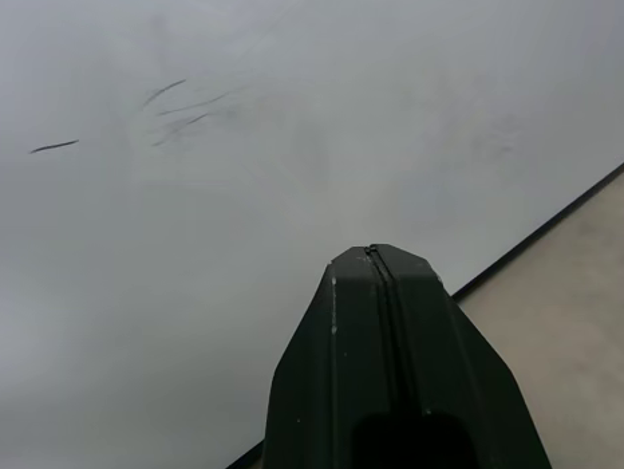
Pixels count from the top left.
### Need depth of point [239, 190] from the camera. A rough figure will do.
11 centimeters

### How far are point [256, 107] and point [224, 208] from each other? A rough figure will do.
2 centimeters

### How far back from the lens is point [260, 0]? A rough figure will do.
11 centimeters

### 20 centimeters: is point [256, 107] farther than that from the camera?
no

